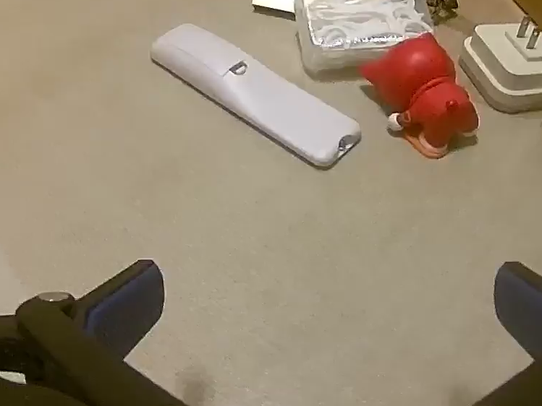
Query: Roughly how far is the red figurine at pixel (415, 76) from the white remote at pixel (193, 54) in the actual scene?
Result: 5.3 inches
Query: What's the camera's distance to the red figurine?
Result: 11.7 inches
Query: Can u tell how long the red figurine is
Result: 2.6 inches
